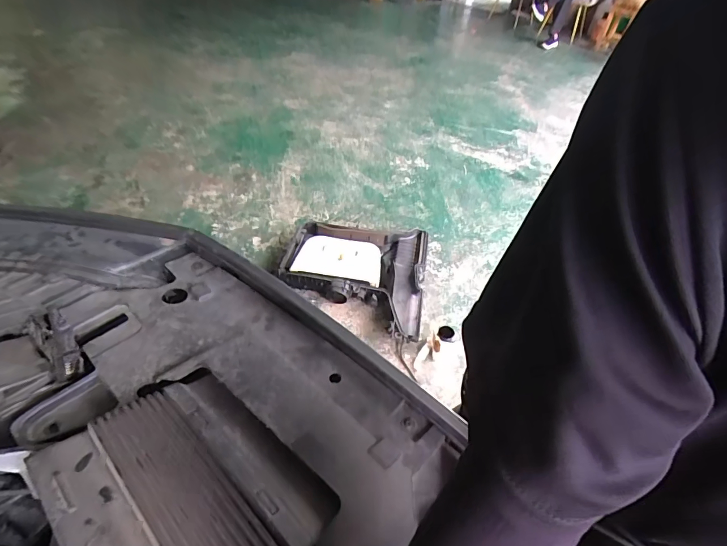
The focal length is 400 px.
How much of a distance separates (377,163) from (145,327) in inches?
90.73

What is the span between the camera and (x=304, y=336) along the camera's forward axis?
51.6cm

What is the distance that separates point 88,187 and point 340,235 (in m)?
1.46

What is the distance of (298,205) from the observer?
2149 millimetres

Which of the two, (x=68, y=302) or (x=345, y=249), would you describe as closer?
(x=68, y=302)

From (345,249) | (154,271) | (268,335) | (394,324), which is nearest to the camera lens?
(268,335)

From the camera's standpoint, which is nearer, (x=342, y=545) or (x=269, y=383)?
(x=342, y=545)

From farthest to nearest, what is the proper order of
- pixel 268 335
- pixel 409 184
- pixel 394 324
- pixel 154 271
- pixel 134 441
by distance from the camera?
pixel 409 184 → pixel 394 324 → pixel 154 271 → pixel 268 335 → pixel 134 441

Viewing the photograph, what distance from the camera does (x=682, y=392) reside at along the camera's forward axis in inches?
6.13

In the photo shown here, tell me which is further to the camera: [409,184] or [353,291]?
[409,184]

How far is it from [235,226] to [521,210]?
1589 millimetres

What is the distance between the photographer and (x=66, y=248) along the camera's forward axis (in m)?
0.57

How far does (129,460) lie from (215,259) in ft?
1.02

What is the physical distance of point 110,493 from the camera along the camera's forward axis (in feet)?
1.12

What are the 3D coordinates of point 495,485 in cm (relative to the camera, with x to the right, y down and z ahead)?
(6.3, 10.1, 19.1)

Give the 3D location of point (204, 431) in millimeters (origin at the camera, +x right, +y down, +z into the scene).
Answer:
(-158, 158, 396)

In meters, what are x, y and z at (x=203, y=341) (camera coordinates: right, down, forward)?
(-0.197, 0.085, 0.492)

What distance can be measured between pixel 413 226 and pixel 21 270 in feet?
5.81

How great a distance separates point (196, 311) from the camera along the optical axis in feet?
1.74

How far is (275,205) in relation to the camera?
2.15 metres

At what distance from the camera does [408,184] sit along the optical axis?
8.281ft

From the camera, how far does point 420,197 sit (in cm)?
243.4

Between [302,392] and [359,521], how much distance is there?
0.490 ft
